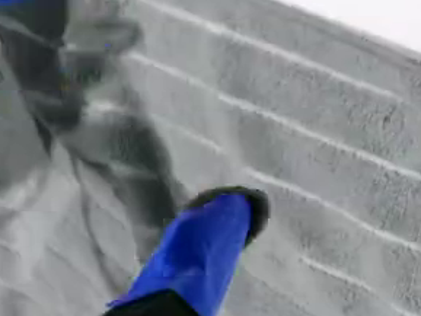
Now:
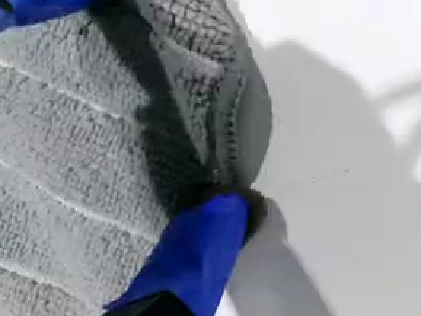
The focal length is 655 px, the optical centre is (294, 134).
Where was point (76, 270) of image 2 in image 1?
[378, 284]
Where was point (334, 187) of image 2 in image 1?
out of view
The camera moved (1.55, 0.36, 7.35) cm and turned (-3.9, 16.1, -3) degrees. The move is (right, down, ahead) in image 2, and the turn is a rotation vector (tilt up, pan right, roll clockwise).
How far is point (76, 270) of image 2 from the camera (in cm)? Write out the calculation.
In image 1: (378, 284)
Lens distortion: small
Corrected for the turn = (378, 284) rotated by (3.9, -16.1, 3) degrees = (186, 237)
Disparity in x = 186 − 76 = 110 px
Pixels from centre = 186 − 294 = -108 px
Depth = (focal length × move right − pixels from centre × move ahead) / disparity = (655 × 1.55 − (-108) × 7.35) / 110 = (1015.25 − (-793.8)) / 110 = 1809.05 / 110 = 16.4 cm
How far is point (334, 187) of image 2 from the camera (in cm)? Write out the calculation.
In image 1: out of view, so can't triangulate
Estimated depth ≈ 14.5 cm
